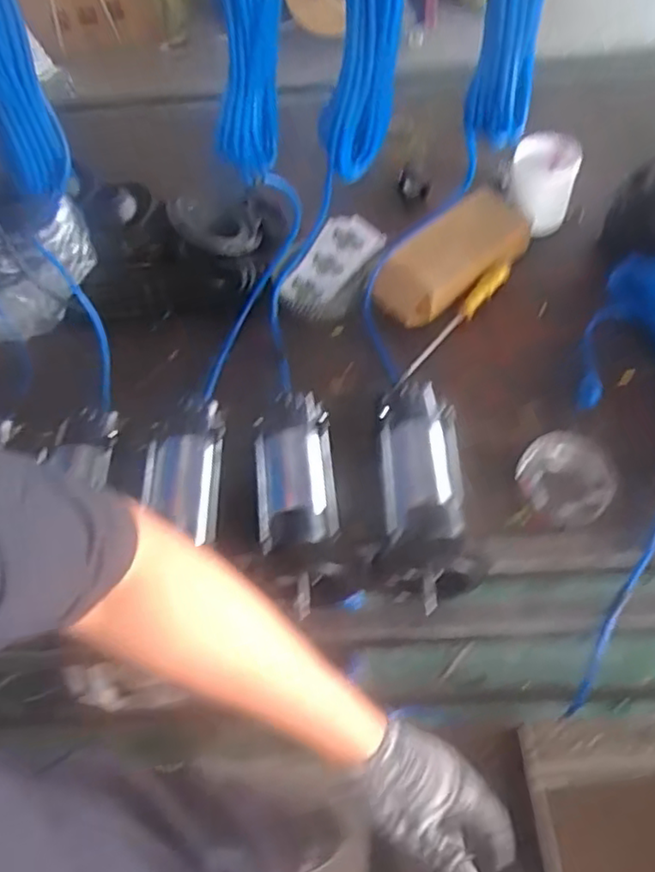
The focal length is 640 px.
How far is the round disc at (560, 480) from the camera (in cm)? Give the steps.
Edges: (514, 478), (618, 478)
Physical size ≈ 12.2 cm
Apparent size = 618 − 514 = 104 px
Depth = focal length × physical size ÷ apparent size = 640 × 12.2 ÷ 104 = 75.1 cm
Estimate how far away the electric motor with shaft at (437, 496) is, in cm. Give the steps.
Edges: (387, 394), (434, 612)
Physical size ≈ 23.8 cm
Apparent size = √((434 − 387)² + (612 − 394)²) = 223 px
Depth = focal length × physical size ÷ apparent size = 640 × 23.8 ÷ 223 = 68.3 cm
